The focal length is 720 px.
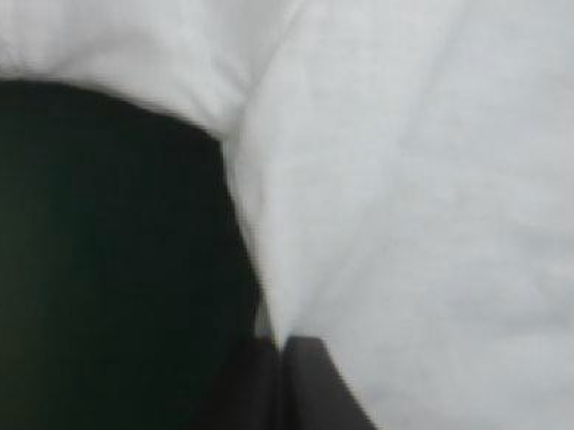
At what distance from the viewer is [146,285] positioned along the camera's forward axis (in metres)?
0.15

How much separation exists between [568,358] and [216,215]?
0.09 m

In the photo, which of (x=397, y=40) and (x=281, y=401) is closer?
(x=281, y=401)

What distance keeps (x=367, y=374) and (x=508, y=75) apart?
0.07 meters

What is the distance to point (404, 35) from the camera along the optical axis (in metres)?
0.15

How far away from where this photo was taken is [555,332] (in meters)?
0.16

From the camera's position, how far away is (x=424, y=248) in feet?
0.52

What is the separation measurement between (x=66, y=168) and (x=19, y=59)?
0.91 inches

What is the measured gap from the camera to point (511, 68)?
15.4 centimetres

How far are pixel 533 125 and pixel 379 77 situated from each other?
0.117 ft

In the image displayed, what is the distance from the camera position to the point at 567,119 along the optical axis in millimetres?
156

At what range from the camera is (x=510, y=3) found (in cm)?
15.2

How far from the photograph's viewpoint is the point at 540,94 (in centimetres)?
15.5

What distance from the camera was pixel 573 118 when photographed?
15.6 centimetres

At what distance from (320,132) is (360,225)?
2.2 centimetres

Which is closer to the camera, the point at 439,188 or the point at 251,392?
the point at 251,392

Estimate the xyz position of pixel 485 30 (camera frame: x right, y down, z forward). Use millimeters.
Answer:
(41, -39, 152)

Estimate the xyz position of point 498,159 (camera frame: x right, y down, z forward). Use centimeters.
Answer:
(4.5, -1.2, 15.6)

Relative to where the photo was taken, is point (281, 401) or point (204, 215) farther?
point (204, 215)

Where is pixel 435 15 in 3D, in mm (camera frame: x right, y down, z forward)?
(30, -41, 149)
